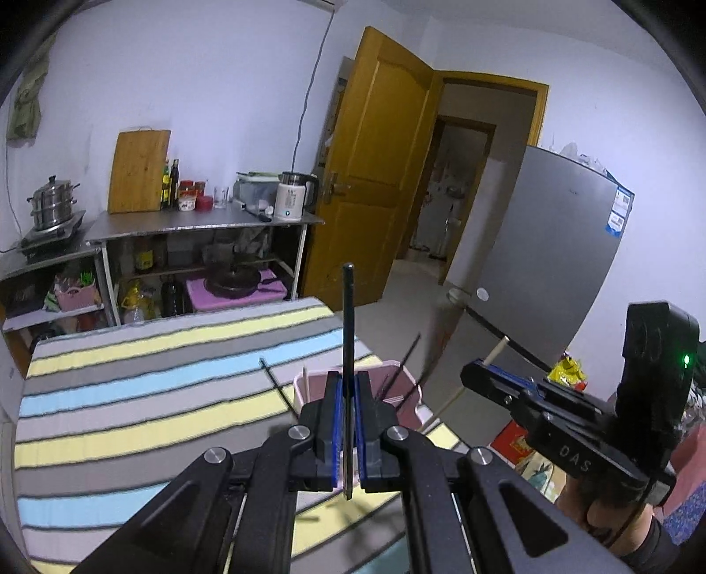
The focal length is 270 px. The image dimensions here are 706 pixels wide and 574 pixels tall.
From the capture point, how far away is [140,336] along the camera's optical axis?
17.16 inches

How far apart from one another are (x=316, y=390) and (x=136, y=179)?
56.62 inches

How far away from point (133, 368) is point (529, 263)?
4.047 ft

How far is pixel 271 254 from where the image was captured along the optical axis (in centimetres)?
167.1

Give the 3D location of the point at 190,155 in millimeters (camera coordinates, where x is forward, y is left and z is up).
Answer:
(1120, 870, 834)

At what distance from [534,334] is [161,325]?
1.22 meters

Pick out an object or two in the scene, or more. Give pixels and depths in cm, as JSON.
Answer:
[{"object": "black chopstick", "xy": [348, 318], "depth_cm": 11.1}]

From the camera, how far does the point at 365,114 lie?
125.6 cm

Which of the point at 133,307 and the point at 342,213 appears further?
the point at 342,213

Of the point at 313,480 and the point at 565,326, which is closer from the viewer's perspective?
the point at 313,480

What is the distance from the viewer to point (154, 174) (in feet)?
3.27

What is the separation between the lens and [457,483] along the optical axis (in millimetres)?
62

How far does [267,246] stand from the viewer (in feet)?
5.26

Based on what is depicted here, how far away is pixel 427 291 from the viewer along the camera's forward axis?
9.360 feet

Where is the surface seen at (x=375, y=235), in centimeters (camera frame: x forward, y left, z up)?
(189.1, -18.8, 52.0)

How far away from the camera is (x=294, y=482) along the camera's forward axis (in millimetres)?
67

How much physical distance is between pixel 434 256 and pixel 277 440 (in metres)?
4.09

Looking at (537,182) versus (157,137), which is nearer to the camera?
(537,182)
